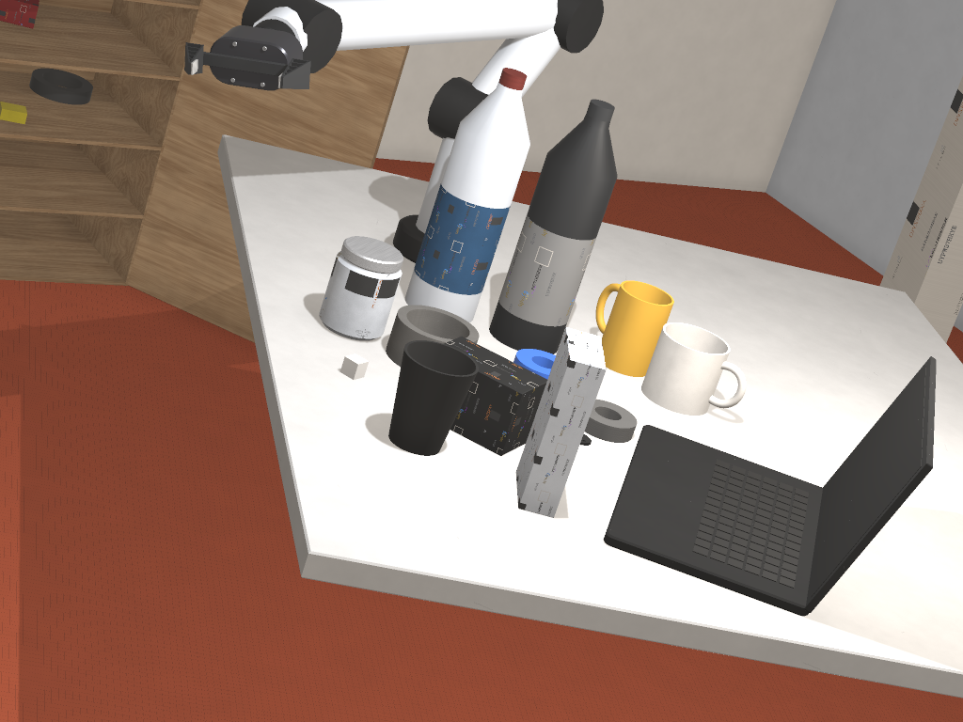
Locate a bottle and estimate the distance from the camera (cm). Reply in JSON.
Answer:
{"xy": [473, 202], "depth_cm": 287.4}

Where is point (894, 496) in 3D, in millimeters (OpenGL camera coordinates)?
(415, -137, -2439)

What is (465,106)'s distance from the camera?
9.931 feet

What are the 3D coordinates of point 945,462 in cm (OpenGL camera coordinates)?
(57.7, -12.6, -301.6)

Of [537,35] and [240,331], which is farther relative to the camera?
[240,331]

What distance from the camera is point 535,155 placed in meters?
5.76

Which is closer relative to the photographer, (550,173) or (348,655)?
(550,173)

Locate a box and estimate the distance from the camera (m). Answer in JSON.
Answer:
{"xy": [560, 422], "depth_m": 2.483}

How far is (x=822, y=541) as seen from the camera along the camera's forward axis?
8.562 ft

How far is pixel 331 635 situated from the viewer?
137.19 inches

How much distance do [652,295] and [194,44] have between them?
67.3 centimetres

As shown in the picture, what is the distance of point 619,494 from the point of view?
8.541 ft

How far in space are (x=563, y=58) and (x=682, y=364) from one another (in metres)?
2.87

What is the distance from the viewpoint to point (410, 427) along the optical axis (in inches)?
100.51

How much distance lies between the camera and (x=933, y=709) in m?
3.85

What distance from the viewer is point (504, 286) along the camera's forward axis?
2929mm

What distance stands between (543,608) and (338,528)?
0.21m

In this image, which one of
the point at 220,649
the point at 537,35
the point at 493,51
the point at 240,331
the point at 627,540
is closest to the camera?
the point at 627,540

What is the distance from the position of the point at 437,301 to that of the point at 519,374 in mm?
307
